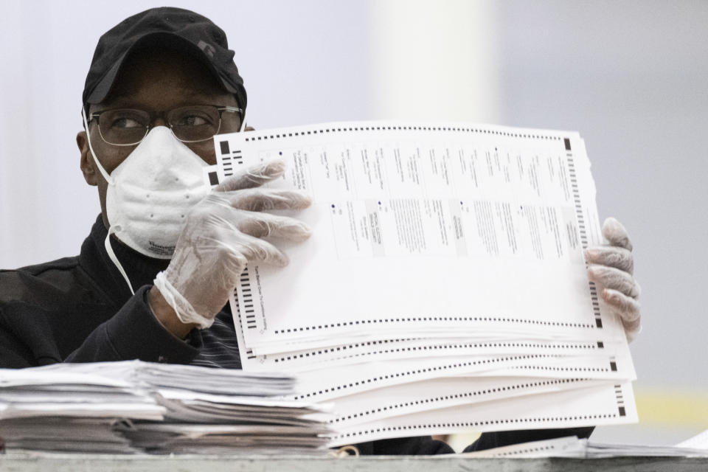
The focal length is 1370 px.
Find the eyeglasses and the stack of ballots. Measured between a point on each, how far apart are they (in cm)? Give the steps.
Eyeglasses: pixel (175, 118), depth ≈ 130.8 cm
Stack of ballots: pixel (435, 281), depth ≈ 106.1 cm
Gap in the image plane ≈ 27.6 cm
Depth gap = 130.8 - 106.1 = 24.7 cm
Distance = √(gap in the image plane² + depth gap²) = √(27.6² + 24.7²) = 37.0 cm
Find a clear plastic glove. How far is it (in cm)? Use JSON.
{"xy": [228, 242], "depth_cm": 106.1}
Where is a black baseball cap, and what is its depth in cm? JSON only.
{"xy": [162, 32], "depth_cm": 129.2}
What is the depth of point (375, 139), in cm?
108.7
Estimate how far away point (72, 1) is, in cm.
176.3
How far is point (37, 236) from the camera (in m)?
1.72
